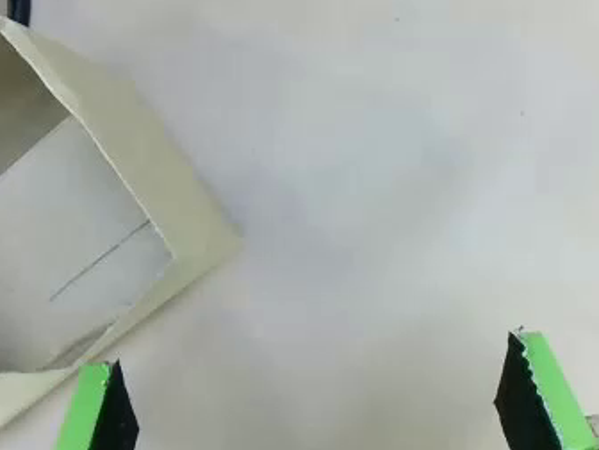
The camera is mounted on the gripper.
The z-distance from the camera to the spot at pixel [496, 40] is 0.24 m.
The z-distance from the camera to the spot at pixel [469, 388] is 0.24 m.
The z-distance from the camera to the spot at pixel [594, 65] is 0.23 m.
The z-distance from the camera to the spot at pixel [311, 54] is 0.24 m.
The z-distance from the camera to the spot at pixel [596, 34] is 0.23 m.
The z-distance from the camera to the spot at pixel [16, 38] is 0.16 m.
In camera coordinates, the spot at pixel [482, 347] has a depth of 0.24 m.
